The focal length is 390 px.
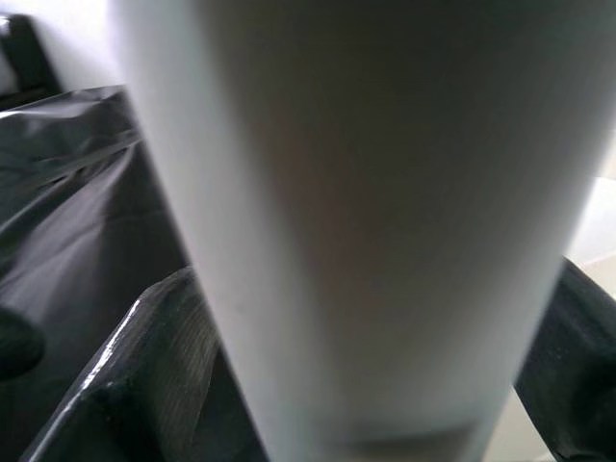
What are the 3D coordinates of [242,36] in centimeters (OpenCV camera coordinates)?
(-1.1, -3.2, 6.6)

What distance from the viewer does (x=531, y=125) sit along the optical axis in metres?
0.073

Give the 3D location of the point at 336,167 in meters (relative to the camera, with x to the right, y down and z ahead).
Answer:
(0.005, -0.009, 0.063)

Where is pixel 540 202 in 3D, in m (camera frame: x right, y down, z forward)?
(0.044, -0.004, 0.073)

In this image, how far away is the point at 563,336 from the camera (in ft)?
0.207

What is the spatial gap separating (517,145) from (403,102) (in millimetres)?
25

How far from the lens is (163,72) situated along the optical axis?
3.20 inches

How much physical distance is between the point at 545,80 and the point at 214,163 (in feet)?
0.216

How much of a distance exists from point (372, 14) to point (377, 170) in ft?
0.079

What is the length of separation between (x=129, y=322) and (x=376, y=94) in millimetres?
63

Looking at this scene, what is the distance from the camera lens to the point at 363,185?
2.50 inches

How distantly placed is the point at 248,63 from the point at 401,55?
0.025 m

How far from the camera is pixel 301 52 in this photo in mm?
65

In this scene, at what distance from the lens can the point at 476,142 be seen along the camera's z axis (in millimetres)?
68

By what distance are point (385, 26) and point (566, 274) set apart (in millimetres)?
55

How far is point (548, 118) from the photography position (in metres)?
0.076

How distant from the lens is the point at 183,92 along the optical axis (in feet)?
0.257

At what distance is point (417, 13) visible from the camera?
61 millimetres
